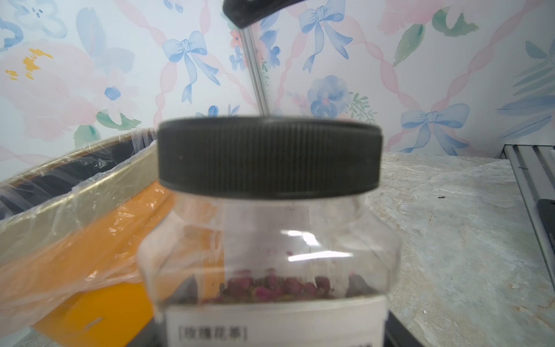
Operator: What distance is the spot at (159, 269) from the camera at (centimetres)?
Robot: 6.3 centimetres.
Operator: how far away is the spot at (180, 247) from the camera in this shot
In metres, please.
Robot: 0.068 metres.
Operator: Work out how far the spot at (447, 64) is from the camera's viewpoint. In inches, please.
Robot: 18.2 inches.
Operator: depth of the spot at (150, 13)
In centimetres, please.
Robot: 49.8 centimetres.
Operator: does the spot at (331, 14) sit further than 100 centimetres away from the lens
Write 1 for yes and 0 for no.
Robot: 0
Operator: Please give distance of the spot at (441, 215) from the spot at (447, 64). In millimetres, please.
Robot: 350 millimetres.
